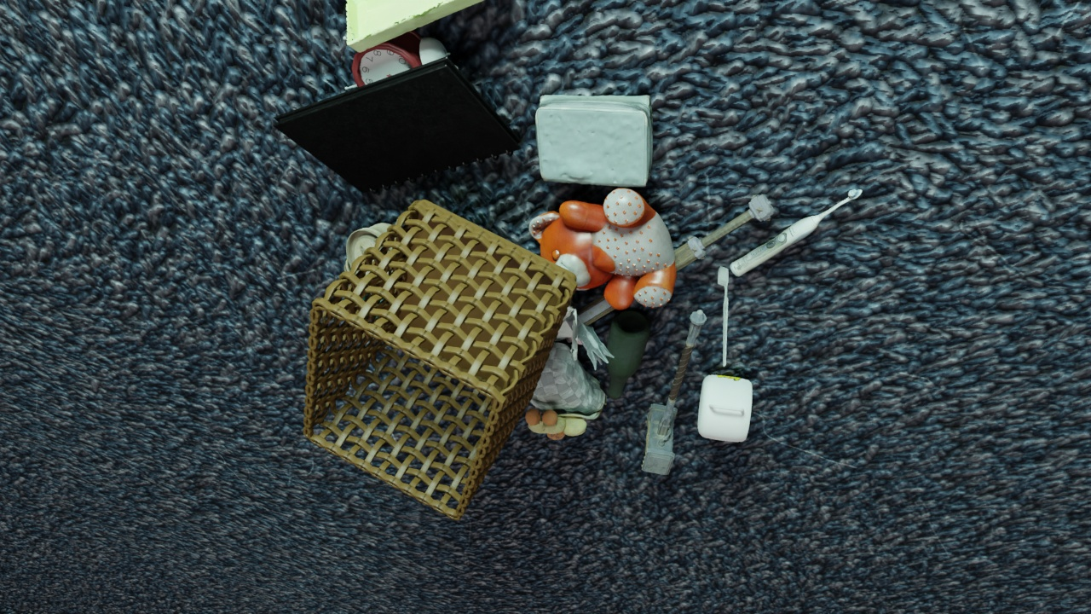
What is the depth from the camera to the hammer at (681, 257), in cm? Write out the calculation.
Edges: (559, 329), (772, 204)
Actual span parallel to the image plane: about 31.4 cm
Span in the image = sqrt((772 - 559)^2 + (329 - 204)^2) = 247 px
Focal length: about 780 px
Distance = focal length * actual span / span in the image = 780 * 31.4 / 247 = 99.2 cm
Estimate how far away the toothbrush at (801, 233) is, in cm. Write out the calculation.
Edges: (731, 273), (862, 191)
Actual span parallel to the image plane: about 18.6 cm
Span in the image = sqrt((862 - 731)^2 + (273 - 191)^2) = 155 px
Distance = focal length * actual span / span in the image = 780 * 18.6 / 155 = 93.6 cm
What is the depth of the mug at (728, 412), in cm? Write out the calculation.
Edges: (725, 375), (725, 442)
Actual span parallel to the image plane: about 9.7 cm
Span in the image = 442 - 375 = 67 px
Distance = focal length * actual span / span in the image = 780 * 9.7 / 67 = 112.9 cm
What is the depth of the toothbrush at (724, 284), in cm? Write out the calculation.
Edges: (723, 265), (723, 367)
Actual span parallel to the image plane: about 12.3 cm
Span in the image = 367 - 265 = 102 px
Distance = focal length * actual span / span in the image = 780 * 12.3 / 102 = 94.1 cm
